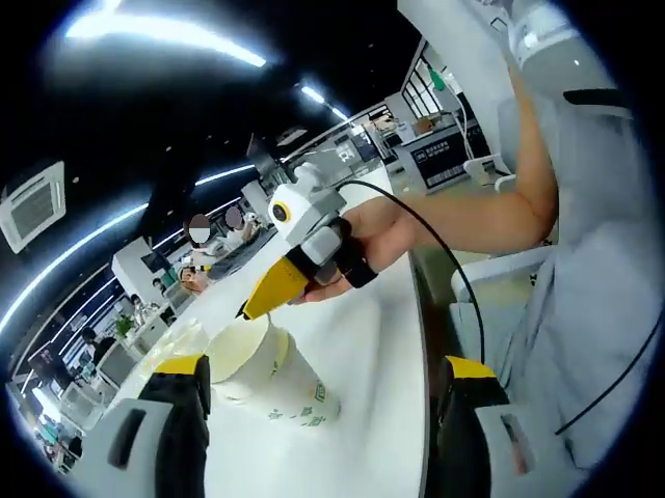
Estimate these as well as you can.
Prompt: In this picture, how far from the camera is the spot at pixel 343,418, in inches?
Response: around 6.0 in

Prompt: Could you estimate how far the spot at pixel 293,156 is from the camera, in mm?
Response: around 5948 mm

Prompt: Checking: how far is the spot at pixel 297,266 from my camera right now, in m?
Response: around 0.186 m

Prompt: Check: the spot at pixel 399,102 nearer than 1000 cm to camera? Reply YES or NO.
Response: YES

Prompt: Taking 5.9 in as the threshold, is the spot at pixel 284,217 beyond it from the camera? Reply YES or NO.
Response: YES

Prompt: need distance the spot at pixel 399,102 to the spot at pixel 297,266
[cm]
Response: around 782.2 cm

